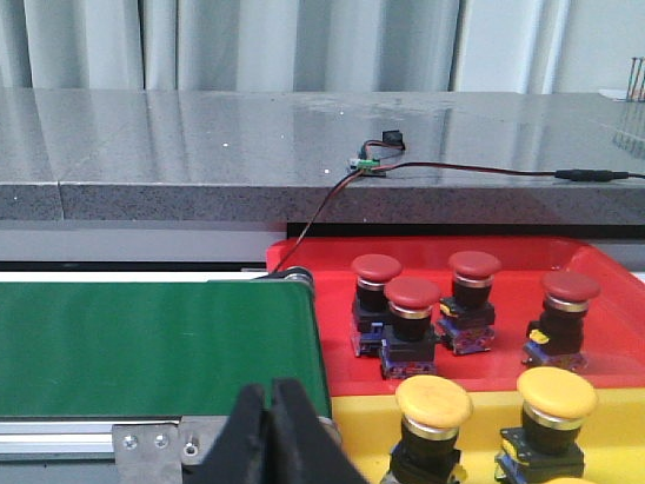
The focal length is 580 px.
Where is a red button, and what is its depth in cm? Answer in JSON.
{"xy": [377, 267], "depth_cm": 42.9}
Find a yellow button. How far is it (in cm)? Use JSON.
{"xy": [431, 400], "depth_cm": 28.9}
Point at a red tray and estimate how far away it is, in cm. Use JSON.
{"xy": [614, 320], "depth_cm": 50.6}
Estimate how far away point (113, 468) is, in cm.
31.6
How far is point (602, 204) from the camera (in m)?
0.561
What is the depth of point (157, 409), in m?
0.296
